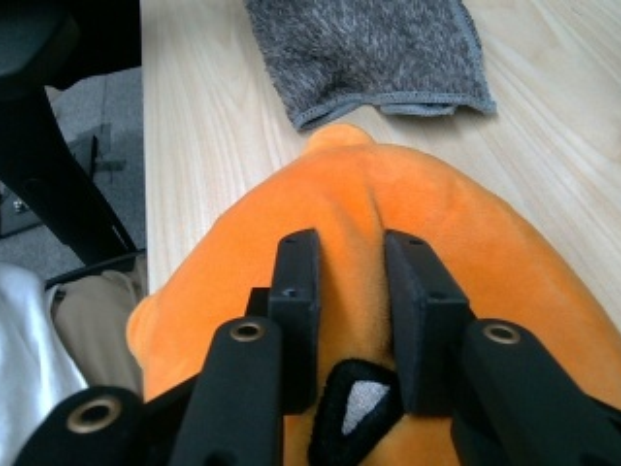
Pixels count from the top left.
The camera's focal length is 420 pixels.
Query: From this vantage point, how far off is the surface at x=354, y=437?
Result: 7.7 cm
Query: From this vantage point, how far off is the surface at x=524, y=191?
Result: 19.8 cm
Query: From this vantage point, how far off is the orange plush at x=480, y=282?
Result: 9.5 cm
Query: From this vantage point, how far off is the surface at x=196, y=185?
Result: 24.5 cm
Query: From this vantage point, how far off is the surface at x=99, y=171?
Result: 128.8 cm
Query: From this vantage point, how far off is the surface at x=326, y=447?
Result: 7.6 cm
